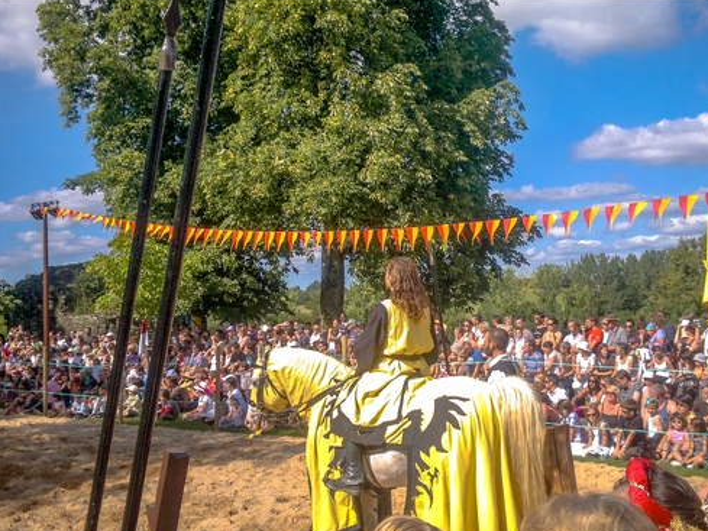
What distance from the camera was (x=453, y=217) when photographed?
34.1 ft

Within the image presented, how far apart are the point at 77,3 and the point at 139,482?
35.2 feet

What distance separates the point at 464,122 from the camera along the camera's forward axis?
32.6 feet

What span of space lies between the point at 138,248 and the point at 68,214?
9.93m

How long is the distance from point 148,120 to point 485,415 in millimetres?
9627

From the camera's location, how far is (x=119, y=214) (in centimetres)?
1188

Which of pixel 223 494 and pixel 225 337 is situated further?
pixel 225 337

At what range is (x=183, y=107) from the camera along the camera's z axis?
10.2 metres

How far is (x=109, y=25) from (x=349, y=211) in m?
4.92

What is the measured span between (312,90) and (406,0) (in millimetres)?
2022

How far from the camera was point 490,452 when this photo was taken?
3.40 metres

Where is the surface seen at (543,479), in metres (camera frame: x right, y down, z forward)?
(0.97, 1.09, 3.41)

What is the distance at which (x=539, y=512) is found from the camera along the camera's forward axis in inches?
58.1

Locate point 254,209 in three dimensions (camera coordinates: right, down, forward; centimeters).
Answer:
(-147, -84, 1016)

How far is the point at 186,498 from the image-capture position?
19.7ft

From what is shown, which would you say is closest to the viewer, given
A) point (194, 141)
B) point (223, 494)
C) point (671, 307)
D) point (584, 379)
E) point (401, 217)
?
point (194, 141)

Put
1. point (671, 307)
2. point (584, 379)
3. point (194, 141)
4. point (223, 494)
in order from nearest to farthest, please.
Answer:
point (194, 141) → point (223, 494) → point (584, 379) → point (671, 307)

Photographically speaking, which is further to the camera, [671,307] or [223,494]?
[671,307]

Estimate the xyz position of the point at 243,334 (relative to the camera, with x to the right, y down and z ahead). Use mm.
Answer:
(-1709, 1085, 10717)

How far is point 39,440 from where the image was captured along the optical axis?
8.55m

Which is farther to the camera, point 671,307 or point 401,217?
point 671,307

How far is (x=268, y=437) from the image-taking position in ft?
28.8

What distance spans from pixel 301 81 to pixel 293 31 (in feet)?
2.25
